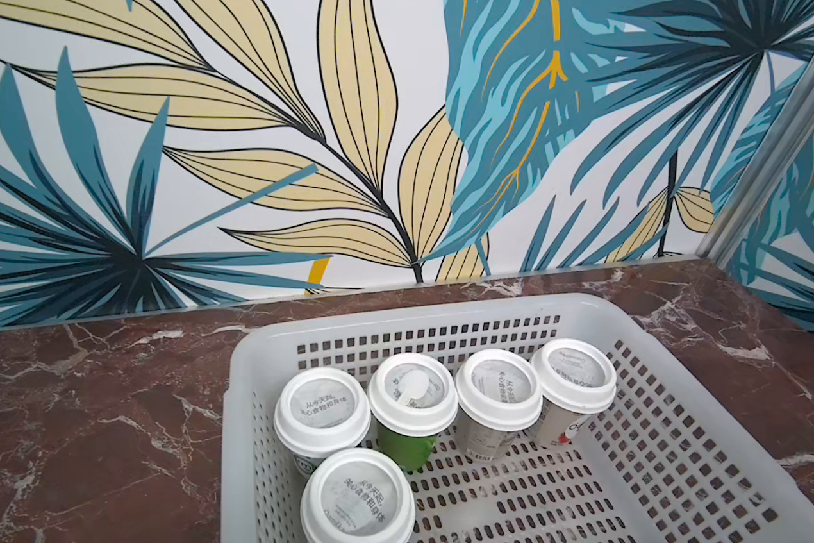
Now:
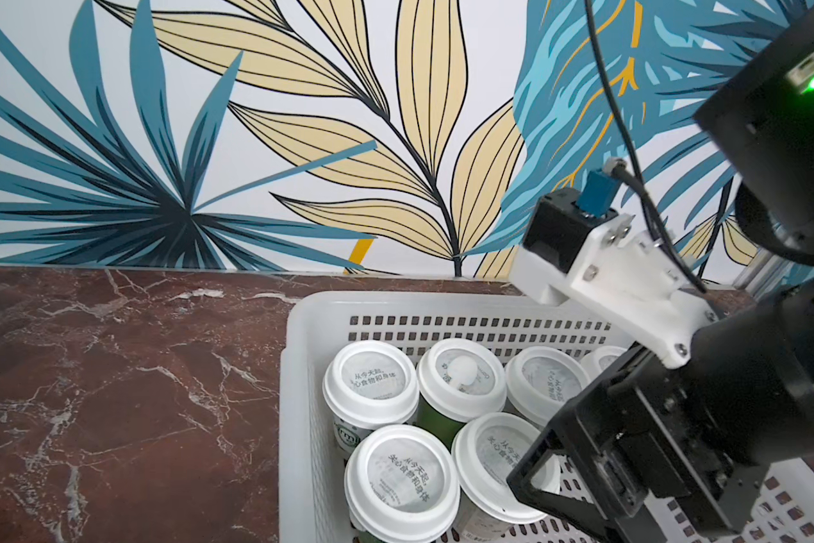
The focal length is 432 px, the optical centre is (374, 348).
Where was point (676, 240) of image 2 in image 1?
[631, 218]
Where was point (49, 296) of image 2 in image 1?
[9, 359]
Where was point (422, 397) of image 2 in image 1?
[374, 417]
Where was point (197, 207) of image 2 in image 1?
[148, 251]
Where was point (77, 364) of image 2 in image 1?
[38, 425]
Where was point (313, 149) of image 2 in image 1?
[254, 180]
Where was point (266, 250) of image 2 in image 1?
[224, 283]
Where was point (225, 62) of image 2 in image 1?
[154, 109]
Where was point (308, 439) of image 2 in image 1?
[252, 478]
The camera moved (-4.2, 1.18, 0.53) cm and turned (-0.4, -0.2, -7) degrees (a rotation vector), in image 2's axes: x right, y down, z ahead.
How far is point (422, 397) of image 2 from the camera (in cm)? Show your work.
Match in image 1: (374, 417)
Lens distortion: small
With the camera's turn undone = (374, 417) rotated by (0.4, 0.2, 7) degrees = (367, 413)
Parallax in x = 367 - 422 = -55 px
Pixels from centre = 367 - 374 = -7 px
Depth = (focal length × move right - pixels from centre × move ahead) / parallax = (432 × (-4.2) - (-7) × 0.53) / (-55) = (-1814.4 - (-3.71)) / (-55) = -1810.69 / (-55) = 32.9 cm
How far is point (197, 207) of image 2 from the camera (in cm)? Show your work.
Match in image 1: (148, 251)
Lens distortion: small, but non-square pixels can throw off triangulation
Depth ≈ 48.9 cm
